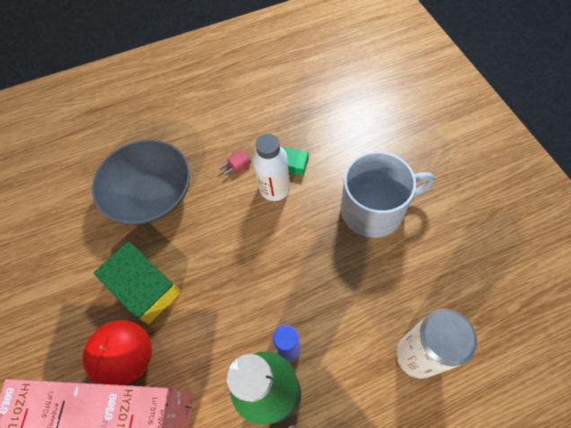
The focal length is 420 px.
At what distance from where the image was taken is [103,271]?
0.535m

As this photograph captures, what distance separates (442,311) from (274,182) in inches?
10.78

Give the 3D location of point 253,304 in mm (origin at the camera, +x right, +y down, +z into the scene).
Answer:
(-41, 118, 543)

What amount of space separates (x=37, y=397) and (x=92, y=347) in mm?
66

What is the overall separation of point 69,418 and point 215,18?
5.693 ft

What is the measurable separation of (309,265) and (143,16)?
5.561 ft

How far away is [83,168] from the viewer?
655mm

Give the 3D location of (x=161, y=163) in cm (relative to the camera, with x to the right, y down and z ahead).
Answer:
(-18.6, -7.6, 63.5)

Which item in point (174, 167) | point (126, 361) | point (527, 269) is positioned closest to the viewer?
point (126, 361)

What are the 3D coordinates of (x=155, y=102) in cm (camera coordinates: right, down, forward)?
(-21.7, -18.7, 70.7)

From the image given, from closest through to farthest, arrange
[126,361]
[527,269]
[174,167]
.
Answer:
1. [126,361]
2. [527,269]
3. [174,167]

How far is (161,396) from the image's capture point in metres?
0.411

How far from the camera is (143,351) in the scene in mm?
479

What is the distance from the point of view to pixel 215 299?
55.0 cm

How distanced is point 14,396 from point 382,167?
49.3 cm

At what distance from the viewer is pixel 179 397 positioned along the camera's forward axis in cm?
44.9

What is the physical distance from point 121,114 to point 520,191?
63.6 cm

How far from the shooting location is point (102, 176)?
606 mm

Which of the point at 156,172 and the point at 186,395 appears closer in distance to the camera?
the point at 186,395

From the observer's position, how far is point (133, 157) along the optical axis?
2.067ft

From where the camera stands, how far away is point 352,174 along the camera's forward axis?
1.862 feet
